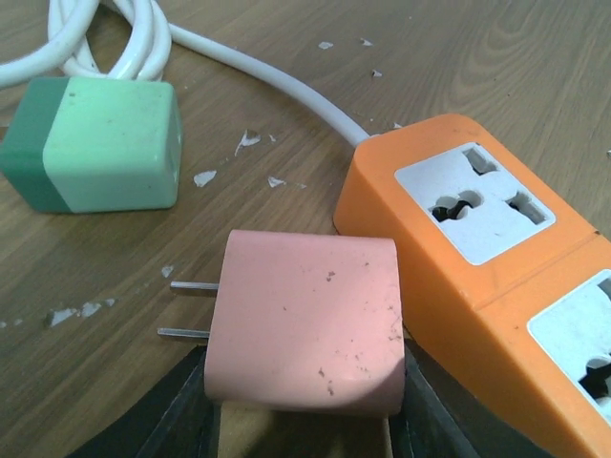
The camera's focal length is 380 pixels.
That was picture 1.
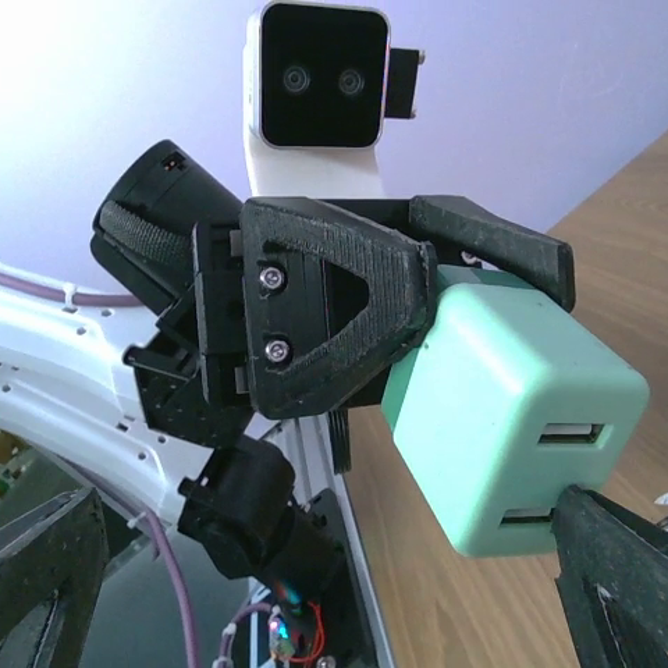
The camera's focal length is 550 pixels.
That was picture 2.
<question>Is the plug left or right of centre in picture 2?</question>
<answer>right</answer>
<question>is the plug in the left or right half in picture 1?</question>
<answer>left</answer>
